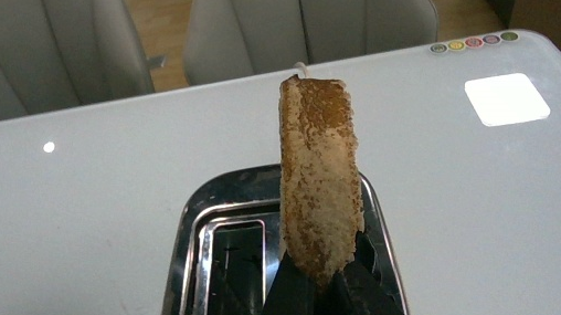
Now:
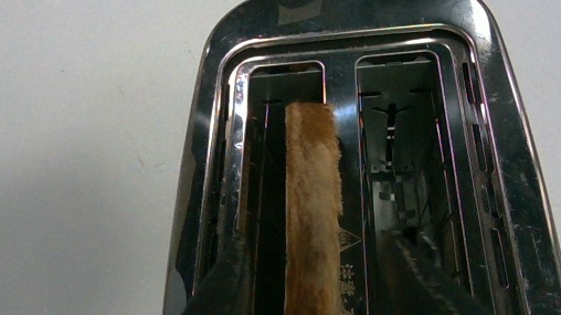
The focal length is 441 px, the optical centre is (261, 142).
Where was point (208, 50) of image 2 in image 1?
[185, 213]
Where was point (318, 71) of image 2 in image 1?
[260, 227]
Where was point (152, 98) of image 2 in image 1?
[135, 250]
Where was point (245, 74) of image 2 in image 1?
[211, 230]
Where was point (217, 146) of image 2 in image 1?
[190, 282]
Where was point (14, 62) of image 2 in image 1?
[14, 220]
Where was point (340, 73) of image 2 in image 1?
[274, 228]
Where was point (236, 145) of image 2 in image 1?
[204, 280]
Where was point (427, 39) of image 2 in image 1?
hidden
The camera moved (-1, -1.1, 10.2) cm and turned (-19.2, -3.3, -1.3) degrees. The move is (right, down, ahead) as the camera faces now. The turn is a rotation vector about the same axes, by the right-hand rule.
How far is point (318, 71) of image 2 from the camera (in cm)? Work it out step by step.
Match in image 1: (260, 227)
Lens distortion: small
Without the rotation = (260, 227) rotated by (19.2, 3.3, 1.3) degrees = (285, 78)
Shift in x = 285 - 318 = -33 px
Pixels from centre = 285 - 261 = 24 px
Depth = (focal length * move right - pixels from centre * move ahead) / shift = (441 * (-1) - 24 * 10.2) / (-33) = (-441 - 244.8) / (-33) = -685.8 / (-33) = 20.8 cm
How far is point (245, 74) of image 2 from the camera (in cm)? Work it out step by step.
Match in image 1: (211, 230)
Lens distortion: small
Without the rotation = (211, 230) rotated by (19.2, 3.3, 1.3) degrees = (237, 80)
Shift in x = 237 - 245 = -8 px, too small to triangulate
Depth ≈ 22.5 cm
